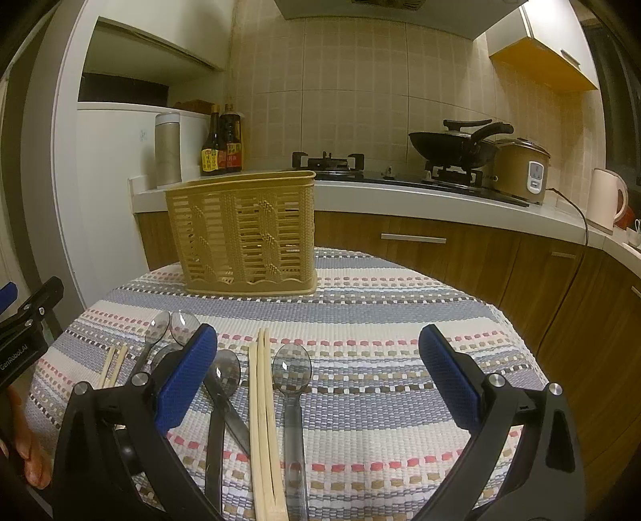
Which lies at a shorter distance from the camera: the spot at pixel column 374, row 374 or the spot at pixel column 159, row 242? -> spot at pixel column 374, row 374
Tell me the distance between the spot at pixel column 374, row 374 and the spot at pixel column 245, row 57. I need it in centimetres. Just the number. -> 124.6
Which one is more in the foreground, the spot at pixel column 257, row 208 or the spot at pixel column 280, row 390? -> spot at pixel column 280, row 390
Where along the depth axis is the spot at pixel column 245, row 57, counting from the camera? I need it in centimetres. Just the number. -> 79.7
depth of the spot at pixel column 422, row 120
I need it in centimetres. Just the number. -> 85.5
